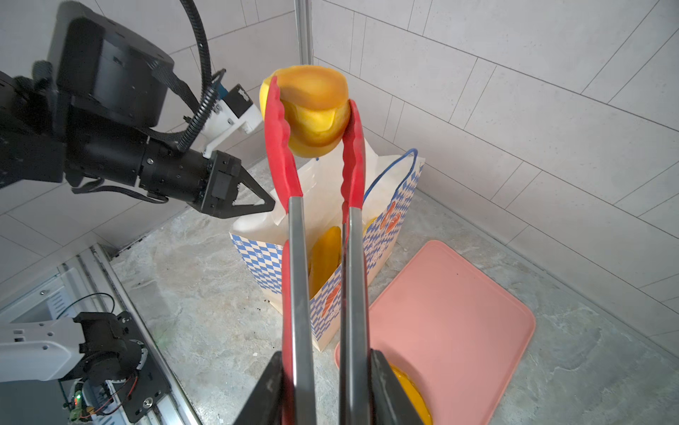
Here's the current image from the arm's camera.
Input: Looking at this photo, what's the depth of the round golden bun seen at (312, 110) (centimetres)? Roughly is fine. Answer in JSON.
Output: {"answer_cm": 13}
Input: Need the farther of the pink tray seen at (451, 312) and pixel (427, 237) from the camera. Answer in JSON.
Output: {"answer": "pixel (427, 237)"}
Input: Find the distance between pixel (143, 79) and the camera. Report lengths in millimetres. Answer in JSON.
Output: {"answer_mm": 195}
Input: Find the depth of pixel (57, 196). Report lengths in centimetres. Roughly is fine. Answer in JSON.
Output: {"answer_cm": 50}
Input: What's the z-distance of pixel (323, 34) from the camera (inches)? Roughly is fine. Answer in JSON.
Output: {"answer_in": 26}
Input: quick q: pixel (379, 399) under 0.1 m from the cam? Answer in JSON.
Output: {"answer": true}
